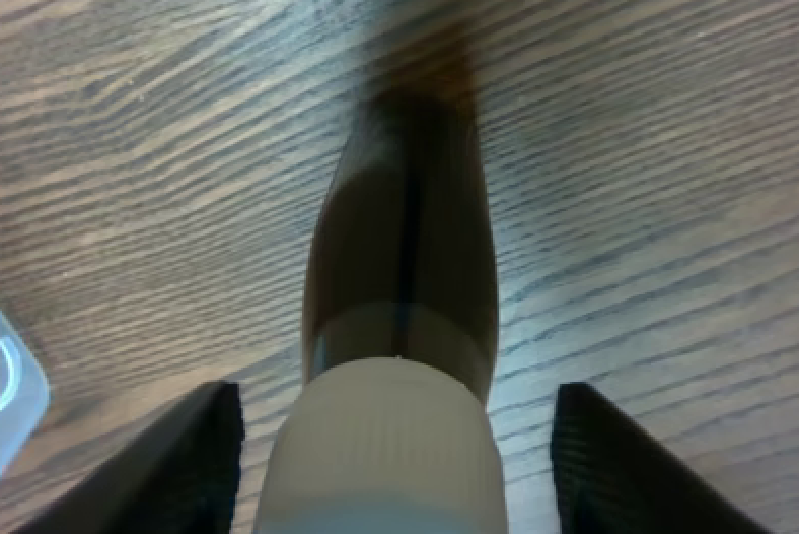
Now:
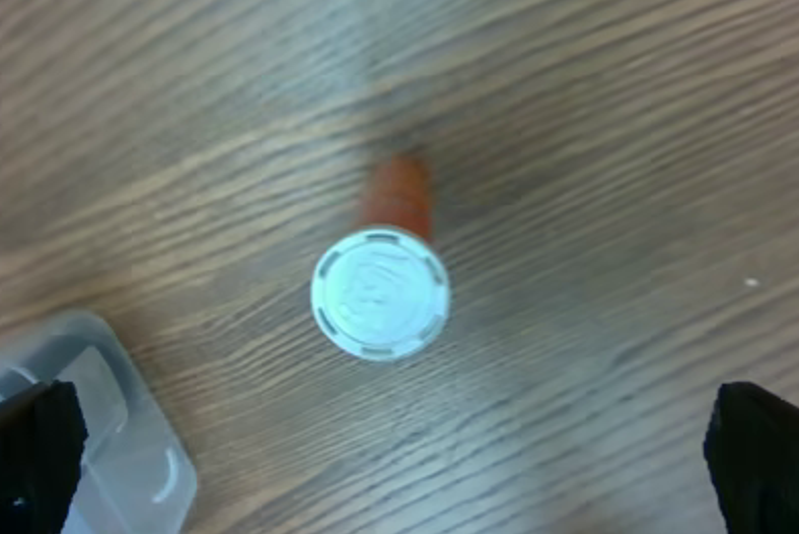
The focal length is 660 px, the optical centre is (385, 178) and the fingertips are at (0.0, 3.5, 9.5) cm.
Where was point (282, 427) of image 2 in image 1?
[226, 274]
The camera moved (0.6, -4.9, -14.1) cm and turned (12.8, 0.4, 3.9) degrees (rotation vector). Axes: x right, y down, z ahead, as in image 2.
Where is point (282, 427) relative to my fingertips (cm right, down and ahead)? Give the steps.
Same point in image 1: (226, 274)
Lens distortion: small
With the camera's turn undone = (226, 274) rotated by (-12.8, -0.4, -3.9) degrees = (224, 444)
Shift in x = 224 - 282 = -58 px
Pixels from centre = 224 - 385 = -161 px
Depth = (focal length × move right - pixels from centre × move ahead) / shift = (660 × 0.6 - (-161) × (-14.1)) / (-58) = (396 - 2270.1) / (-58) = -1874.1 / (-58) = 32.3 cm
Right of the camera = (x - centre x) × depth / focal length = (282 - 385) × 32.3 / 660 = -5.0 cm
Down from the camera = (y - centre y) × depth / focal length = (427 - 178) × 32.3 / 660 = 12.2 cm
From the fingertips = (right, down, depth) - fingertips = (-5.0, 12.2, 32.3) - (0.0, 3.5, 9.5) = (-5.0, 8.7, 22.8) cm
If I closed now, would that point be between the fingertips? no
